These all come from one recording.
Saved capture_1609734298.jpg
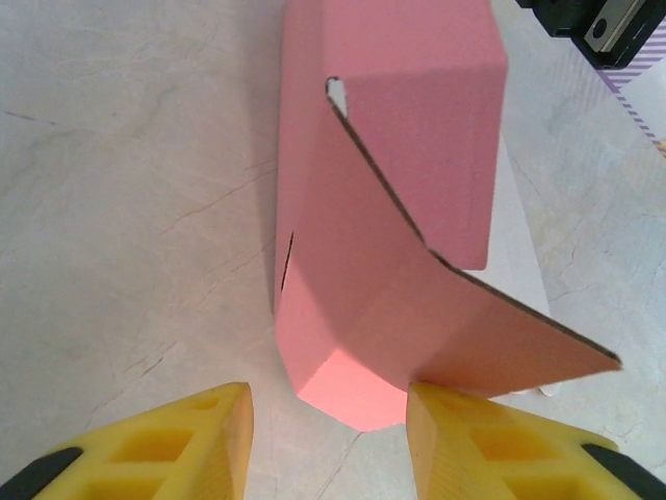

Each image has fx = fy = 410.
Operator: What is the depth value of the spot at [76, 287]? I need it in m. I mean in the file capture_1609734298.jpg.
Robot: around 0.148 metres
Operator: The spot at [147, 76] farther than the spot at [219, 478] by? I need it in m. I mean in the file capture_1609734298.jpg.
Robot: around 0.132 metres
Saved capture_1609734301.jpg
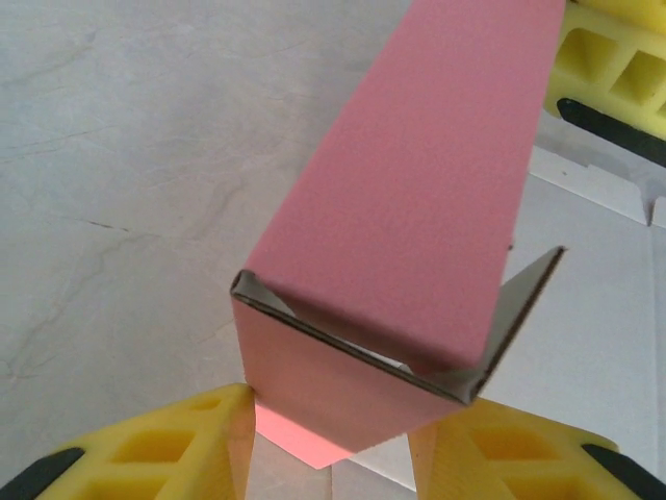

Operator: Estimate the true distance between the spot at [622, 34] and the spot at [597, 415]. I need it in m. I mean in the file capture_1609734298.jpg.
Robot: around 0.215 metres
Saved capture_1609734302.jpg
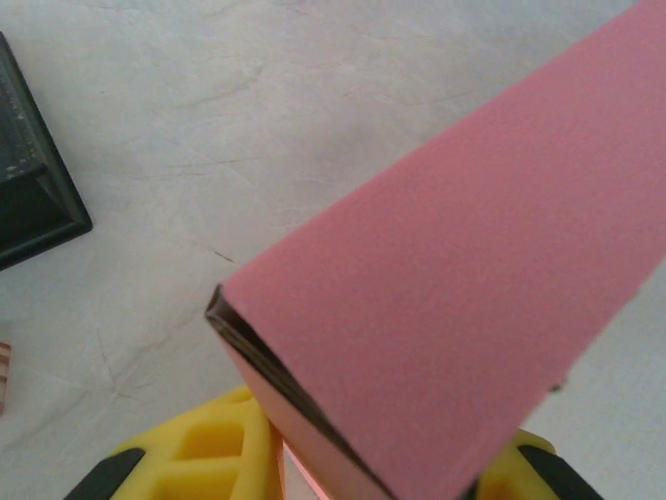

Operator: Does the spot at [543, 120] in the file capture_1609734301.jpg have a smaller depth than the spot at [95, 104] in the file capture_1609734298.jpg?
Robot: nope
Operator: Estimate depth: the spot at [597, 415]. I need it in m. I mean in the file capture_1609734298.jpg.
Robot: around 0.246 metres
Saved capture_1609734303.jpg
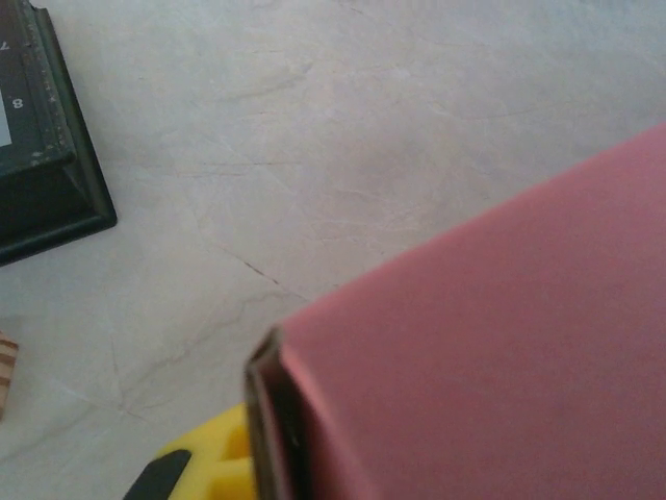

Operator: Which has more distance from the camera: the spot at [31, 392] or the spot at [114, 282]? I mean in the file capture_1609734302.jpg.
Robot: the spot at [114, 282]
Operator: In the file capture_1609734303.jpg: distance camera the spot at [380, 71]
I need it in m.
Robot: around 0.242 metres
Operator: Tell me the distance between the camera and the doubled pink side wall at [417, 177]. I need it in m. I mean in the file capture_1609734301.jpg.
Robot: around 0.059 metres
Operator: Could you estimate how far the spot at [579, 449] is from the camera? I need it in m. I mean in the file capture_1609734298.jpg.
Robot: around 0.062 metres
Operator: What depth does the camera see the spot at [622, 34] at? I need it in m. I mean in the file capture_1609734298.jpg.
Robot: around 0.136 metres
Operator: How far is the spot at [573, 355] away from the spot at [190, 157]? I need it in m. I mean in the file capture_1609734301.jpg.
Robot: around 0.212 metres
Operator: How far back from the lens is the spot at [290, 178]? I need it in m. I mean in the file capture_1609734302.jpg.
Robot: around 0.212 metres
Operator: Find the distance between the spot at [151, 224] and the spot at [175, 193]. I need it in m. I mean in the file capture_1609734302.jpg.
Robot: around 0.021 metres
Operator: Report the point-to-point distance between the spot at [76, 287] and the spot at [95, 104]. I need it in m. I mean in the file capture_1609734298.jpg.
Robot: around 0.087 metres
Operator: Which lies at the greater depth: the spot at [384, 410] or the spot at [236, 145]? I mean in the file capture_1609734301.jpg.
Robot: the spot at [236, 145]
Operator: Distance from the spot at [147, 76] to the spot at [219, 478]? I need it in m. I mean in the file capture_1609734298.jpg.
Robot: around 0.195 metres
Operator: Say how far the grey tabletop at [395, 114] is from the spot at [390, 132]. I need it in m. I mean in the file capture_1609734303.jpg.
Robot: around 0.015 metres
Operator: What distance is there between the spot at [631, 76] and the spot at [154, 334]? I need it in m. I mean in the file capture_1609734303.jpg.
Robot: around 0.309 metres
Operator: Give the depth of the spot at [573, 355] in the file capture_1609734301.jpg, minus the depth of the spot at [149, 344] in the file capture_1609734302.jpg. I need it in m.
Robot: 0.028 metres
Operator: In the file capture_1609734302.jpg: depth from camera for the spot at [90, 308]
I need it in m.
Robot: around 0.170 metres
